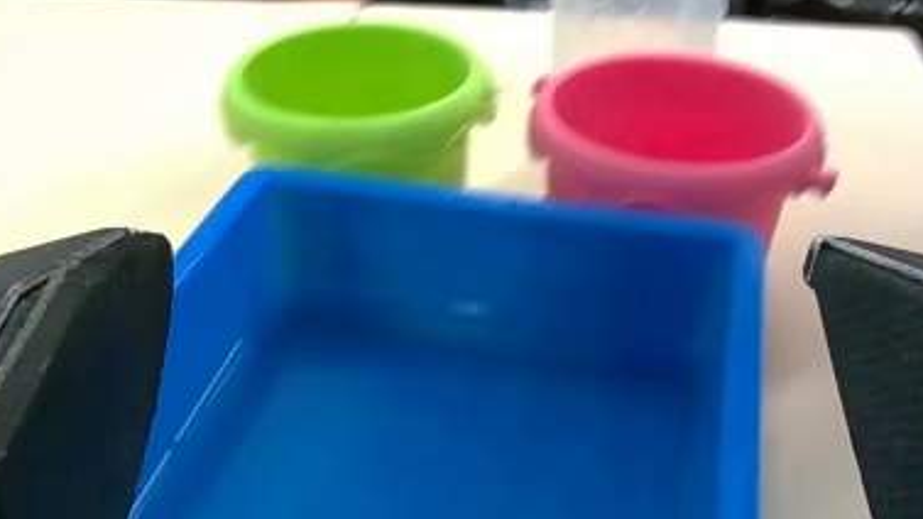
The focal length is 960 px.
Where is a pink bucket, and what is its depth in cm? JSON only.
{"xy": [696, 135], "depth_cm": 41.8}
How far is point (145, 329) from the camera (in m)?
0.090
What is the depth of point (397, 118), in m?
0.365
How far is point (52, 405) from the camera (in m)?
0.066
